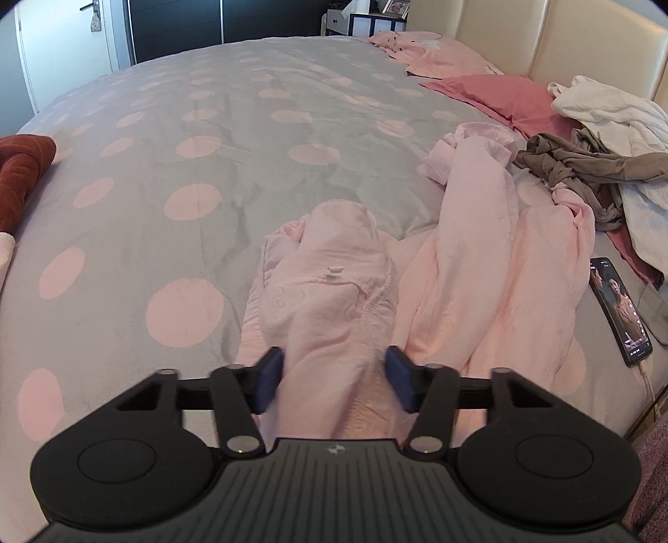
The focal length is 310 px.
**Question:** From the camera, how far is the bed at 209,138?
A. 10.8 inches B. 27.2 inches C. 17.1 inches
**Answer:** C.

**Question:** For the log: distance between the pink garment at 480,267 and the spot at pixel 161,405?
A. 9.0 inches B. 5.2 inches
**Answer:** A.

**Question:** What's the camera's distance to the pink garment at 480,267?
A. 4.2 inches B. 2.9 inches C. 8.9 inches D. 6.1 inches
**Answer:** C.

